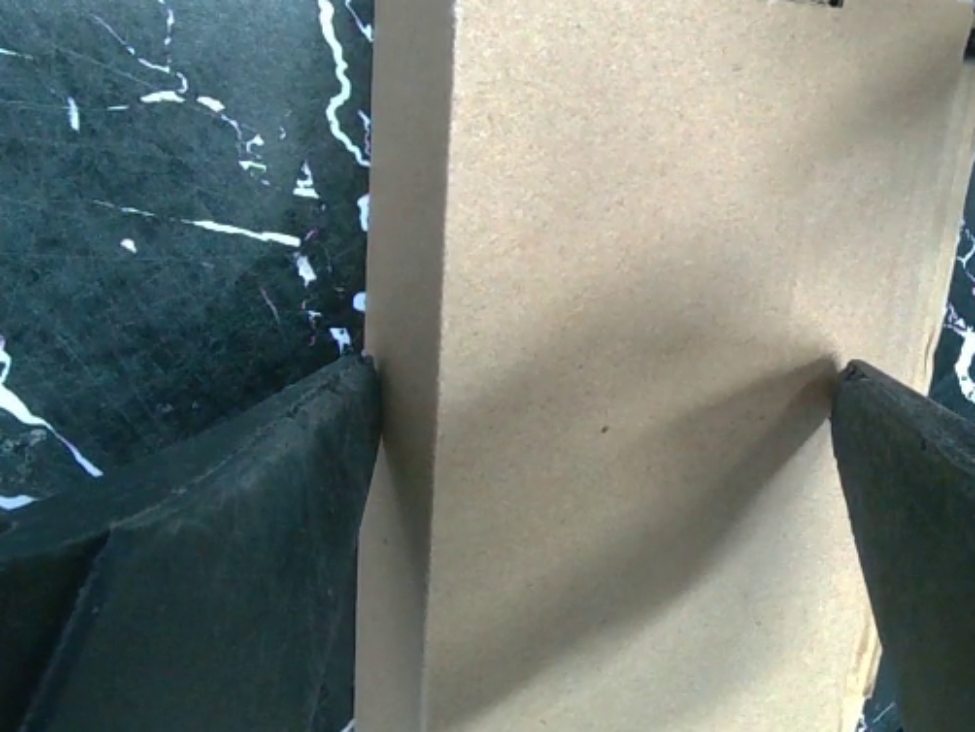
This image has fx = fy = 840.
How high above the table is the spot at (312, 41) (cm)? It's 0.0 cm up.
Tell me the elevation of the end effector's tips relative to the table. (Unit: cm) The tips are 3.1 cm up.
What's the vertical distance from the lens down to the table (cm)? The camera is at 15.4 cm.
